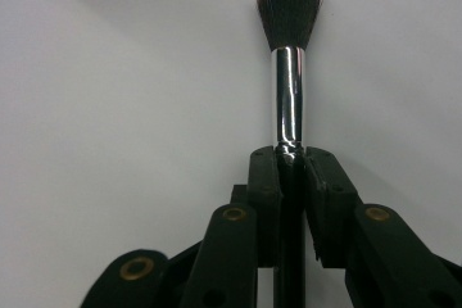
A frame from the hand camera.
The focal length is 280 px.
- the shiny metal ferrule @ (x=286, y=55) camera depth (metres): 0.090
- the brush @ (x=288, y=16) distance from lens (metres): 0.088
